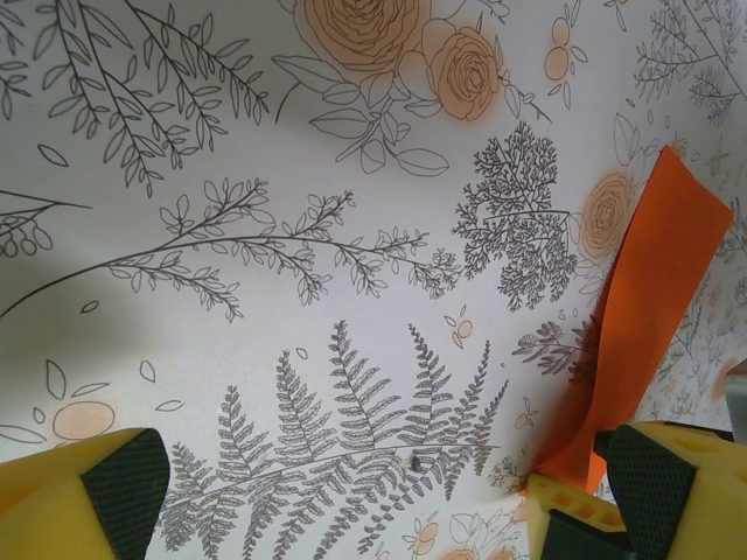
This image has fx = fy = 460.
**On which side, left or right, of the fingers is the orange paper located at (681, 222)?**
Looks like right.

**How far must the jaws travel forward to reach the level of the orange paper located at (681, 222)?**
164 millimetres more.

